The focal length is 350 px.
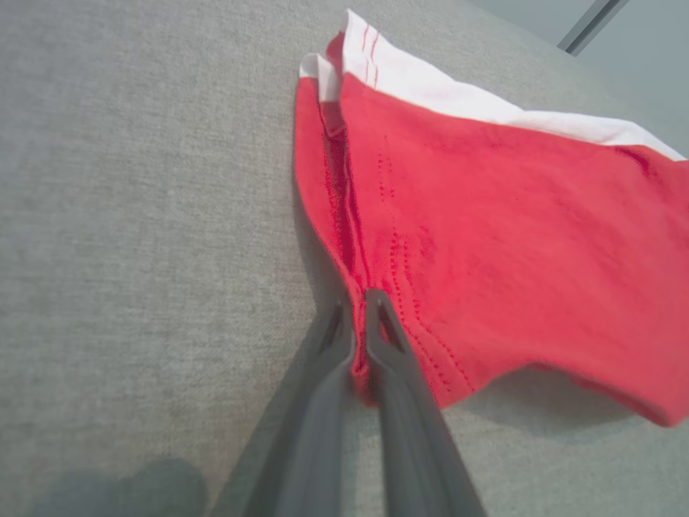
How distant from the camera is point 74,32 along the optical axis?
126mm

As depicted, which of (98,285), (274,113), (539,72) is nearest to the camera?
(98,285)

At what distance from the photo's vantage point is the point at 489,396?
124mm

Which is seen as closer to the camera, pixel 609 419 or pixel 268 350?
pixel 268 350

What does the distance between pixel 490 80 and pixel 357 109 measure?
13.9cm

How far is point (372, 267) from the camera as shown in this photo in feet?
0.350

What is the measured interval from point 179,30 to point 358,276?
12.9cm

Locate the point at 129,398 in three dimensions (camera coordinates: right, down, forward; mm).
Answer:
(-52, 34, 88)

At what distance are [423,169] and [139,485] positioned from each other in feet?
0.421

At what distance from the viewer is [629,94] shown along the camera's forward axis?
1.081 feet

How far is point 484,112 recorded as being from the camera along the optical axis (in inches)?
6.55

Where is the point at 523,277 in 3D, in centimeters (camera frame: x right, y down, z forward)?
(6.5, 0.7, 12.6)

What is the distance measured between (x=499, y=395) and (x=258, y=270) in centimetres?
9.5

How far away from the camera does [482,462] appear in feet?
0.378

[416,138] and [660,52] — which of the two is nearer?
[416,138]

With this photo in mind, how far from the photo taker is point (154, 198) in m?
0.109

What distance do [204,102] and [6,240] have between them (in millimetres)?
75

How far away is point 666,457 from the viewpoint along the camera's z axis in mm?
150

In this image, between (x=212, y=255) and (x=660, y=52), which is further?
(x=660, y=52)

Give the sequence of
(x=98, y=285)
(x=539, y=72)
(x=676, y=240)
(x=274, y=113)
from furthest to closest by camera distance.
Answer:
(x=539, y=72), (x=676, y=240), (x=274, y=113), (x=98, y=285)

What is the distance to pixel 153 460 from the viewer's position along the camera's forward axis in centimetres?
8.5

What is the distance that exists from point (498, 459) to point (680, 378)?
8.9cm

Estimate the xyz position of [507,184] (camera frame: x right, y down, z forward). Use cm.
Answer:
(7.2, -3.2, 15.2)
